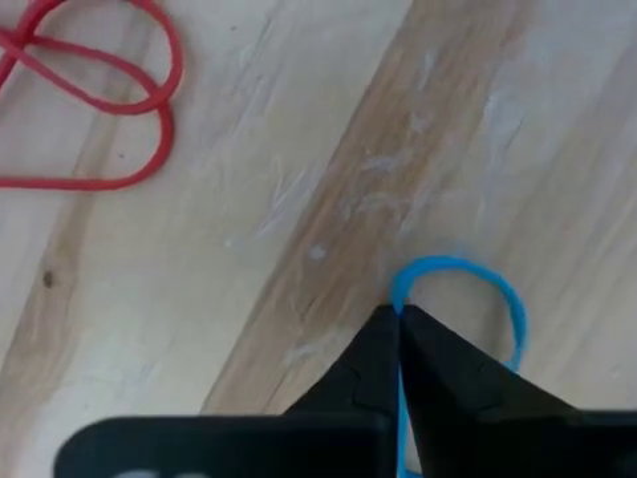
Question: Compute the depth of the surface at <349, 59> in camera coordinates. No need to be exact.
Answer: about 0.09 metres

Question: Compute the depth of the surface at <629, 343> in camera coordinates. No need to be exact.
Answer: about 0.11 metres

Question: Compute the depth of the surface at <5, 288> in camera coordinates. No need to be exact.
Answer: about 0.10 metres

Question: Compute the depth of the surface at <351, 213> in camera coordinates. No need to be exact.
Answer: about 0.10 metres

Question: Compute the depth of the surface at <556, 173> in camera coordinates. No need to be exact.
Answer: about 0.10 metres

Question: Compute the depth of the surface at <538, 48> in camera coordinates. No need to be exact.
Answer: about 0.09 metres

